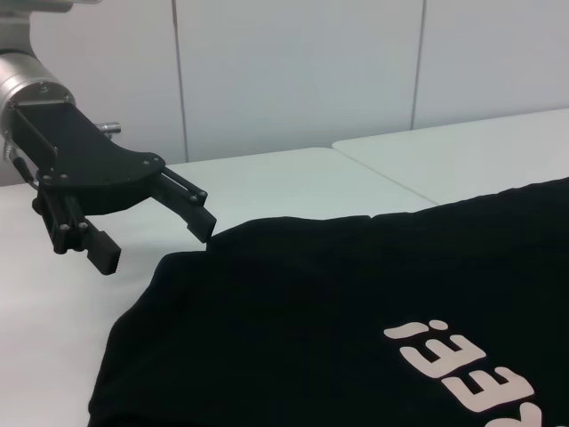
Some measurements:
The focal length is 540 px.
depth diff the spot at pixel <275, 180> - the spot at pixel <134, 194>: 31.2 cm
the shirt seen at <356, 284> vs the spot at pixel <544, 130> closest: the shirt seen at <356, 284>
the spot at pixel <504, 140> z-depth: 86.5 cm
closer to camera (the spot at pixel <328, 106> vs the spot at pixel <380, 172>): the spot at pixel <380, 172>
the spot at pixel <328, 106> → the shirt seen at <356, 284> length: 48.8 cm
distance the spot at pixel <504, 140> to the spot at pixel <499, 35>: 20.8 cm
